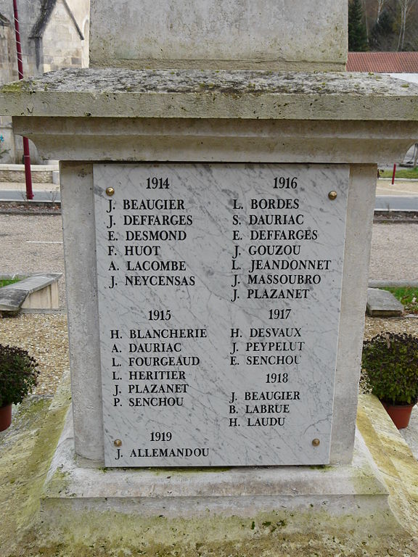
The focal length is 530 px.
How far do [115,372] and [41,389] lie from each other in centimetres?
258

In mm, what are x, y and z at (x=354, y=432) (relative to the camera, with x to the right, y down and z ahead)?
(837, 887, 3076)

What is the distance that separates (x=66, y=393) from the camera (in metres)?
4.05

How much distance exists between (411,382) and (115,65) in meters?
3.20

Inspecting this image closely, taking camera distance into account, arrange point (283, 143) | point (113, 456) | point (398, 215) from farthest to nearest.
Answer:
point (398, 215) > point (113, 456) > point (283, 143)

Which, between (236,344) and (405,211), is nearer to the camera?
(236,344)

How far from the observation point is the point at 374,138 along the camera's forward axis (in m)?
2.50

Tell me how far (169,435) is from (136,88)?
1.85 meters

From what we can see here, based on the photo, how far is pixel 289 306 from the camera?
2.86 metres

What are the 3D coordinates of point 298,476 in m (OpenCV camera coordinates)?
(0.50, 1.11, 3.00)

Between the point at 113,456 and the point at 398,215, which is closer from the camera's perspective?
the point at 113,456

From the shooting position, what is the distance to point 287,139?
2.52 meters

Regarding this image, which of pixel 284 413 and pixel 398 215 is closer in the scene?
pixel 284 413

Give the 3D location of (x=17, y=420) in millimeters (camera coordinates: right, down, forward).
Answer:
(-1560, 1157, 4363)

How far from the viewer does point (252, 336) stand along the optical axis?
2.90m

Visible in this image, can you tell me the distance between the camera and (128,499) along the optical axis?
288 centimetres

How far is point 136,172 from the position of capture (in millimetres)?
2662

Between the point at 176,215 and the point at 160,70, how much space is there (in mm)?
725

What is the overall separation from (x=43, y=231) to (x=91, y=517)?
39.4 ft

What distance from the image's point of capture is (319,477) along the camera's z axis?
2.99 meters

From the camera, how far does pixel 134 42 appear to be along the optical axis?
108 inches

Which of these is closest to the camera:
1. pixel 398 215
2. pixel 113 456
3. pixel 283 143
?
pixel 283 143

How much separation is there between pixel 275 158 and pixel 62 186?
1.07 metres
